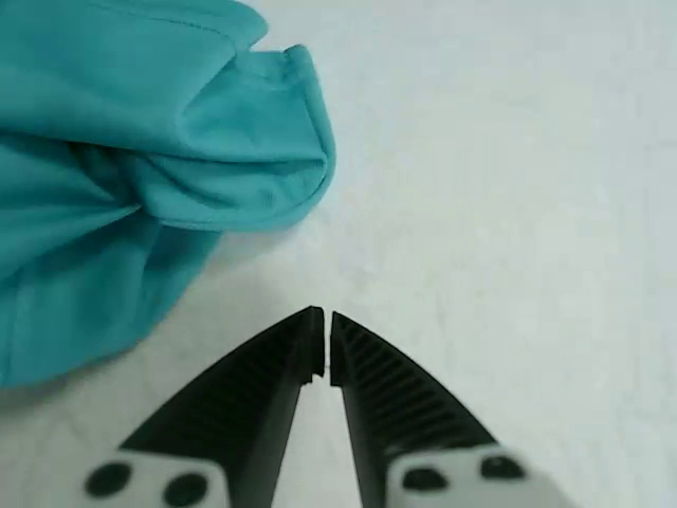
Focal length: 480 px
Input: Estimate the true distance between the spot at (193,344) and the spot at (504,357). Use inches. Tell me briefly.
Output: It's about 4.3 inches.
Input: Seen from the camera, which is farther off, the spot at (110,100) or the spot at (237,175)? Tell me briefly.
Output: The spot at (237,175) is farther.
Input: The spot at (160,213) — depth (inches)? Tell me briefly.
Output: About 6.0 inches from the camera.
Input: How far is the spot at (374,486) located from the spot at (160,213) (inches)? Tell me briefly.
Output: Approximately 4.3 inches.
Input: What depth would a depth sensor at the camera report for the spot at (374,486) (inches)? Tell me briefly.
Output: I'd say 3.1 inches.
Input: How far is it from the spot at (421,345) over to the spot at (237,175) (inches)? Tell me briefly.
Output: Best guess: 3.4 inches.
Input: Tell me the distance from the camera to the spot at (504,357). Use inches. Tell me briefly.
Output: It's about 6.6 inches away.
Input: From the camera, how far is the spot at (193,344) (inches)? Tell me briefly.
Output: 6.6 inches from the camera.
